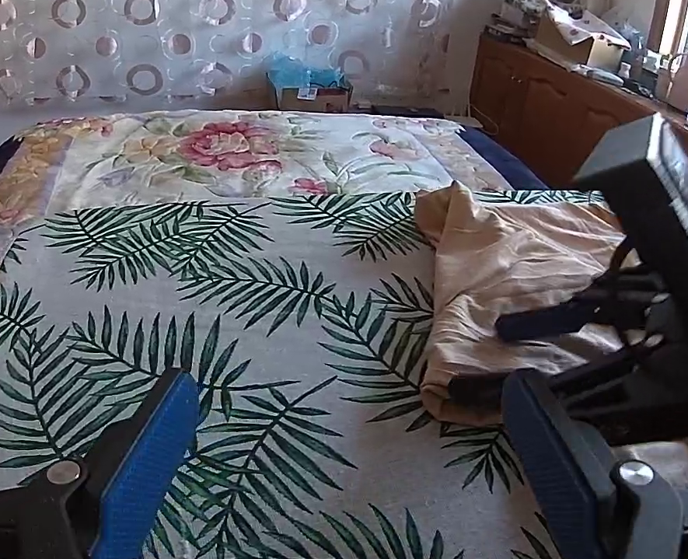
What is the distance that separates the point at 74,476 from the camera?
7.0 centimetres

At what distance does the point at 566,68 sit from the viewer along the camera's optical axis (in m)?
1.54

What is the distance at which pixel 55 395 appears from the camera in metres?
0.22

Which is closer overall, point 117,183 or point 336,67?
point 117,183

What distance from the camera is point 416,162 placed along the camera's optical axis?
1174 millimetres

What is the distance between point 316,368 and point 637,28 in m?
2.09

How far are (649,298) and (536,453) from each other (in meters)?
0.17

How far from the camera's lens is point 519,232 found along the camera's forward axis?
35.6 centimetres

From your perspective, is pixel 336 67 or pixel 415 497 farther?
pixel 336 67

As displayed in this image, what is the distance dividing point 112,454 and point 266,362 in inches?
7.26

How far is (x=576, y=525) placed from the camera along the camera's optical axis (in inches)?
2.66

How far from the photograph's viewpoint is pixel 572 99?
1553mm

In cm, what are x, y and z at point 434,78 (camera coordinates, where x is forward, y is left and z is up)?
(201.7, -40.9, 90.7)

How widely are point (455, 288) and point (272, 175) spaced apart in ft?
2.60

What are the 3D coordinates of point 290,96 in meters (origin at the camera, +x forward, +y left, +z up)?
(1.759, 0.209, 0.706)

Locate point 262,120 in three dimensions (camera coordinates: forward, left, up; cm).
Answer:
(128.0, 22.9, 44.1)

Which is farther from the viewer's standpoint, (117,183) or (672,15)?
(672,15)

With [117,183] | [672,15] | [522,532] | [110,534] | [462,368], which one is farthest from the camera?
[672,15]

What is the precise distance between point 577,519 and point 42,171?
3.611 ft

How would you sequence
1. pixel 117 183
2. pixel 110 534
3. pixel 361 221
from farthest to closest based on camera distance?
pixel 117 183 > pixel 361 221 > pixel 110 534

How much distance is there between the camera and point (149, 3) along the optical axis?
1.54 metres

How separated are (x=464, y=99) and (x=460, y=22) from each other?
391mm

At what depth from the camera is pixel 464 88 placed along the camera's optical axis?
214.2cm
